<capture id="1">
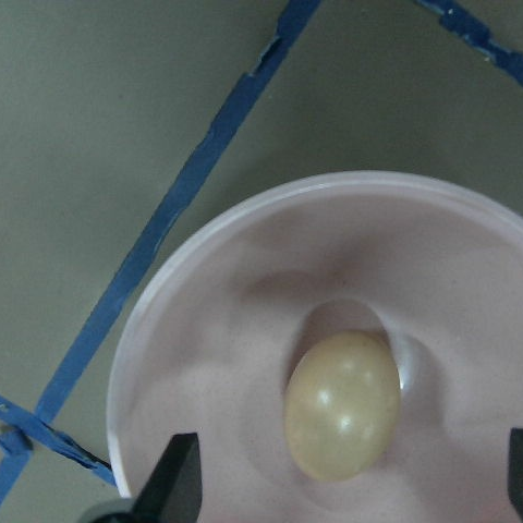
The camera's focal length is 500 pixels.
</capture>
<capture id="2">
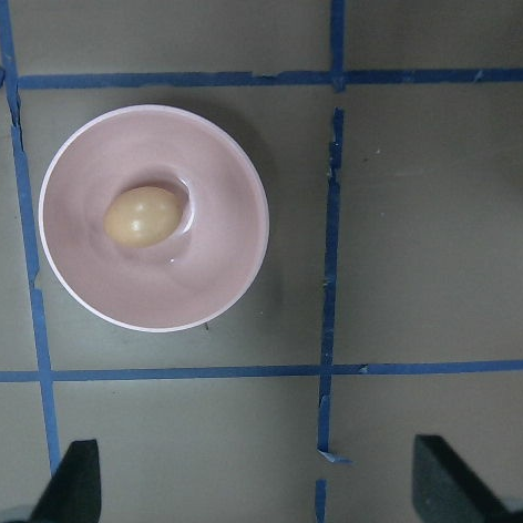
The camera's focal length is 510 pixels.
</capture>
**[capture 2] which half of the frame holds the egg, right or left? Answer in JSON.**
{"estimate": "left"}

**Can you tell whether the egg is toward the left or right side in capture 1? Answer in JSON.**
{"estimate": "right"}

